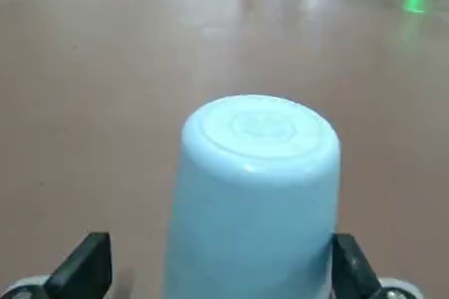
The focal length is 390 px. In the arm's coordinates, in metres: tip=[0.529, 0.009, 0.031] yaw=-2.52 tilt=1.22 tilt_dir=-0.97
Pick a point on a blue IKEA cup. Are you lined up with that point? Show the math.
Blue IKEA cup: at (257, 209)
Spot straight below the gripper: (223, 238)
Error right in the image: about 0.011 m
Error up in the image: about -0.028 m (measured in the arm's xy plane; from this camera angle, the point appears above the landing spot)
Image right, in the arm's axes = (cos(yaw), sin(yaw)) = (cos(-2.52), sin(-2.52)) = (-0.813, -0.582)
Image up, in the arm's axes = (-sin(yaw), cos(yaw)) = (0.582, -0.813)
Move = error right * image right + error up * image up = 0.011 * (-0.813, -0.582) + (-0.028) * (0.582, -0.813) = (-0.025, 0.016) m
Target = tip + move = (0.529, 0.009) + (-0.025, 0.016) = (0.504, 0.025) m
Length of the move = sqrt((-0.025)^2 + 0.016^2) = 0.030 m
Lined up (within 0.02 m)? 0.030 >= 0.02, so no
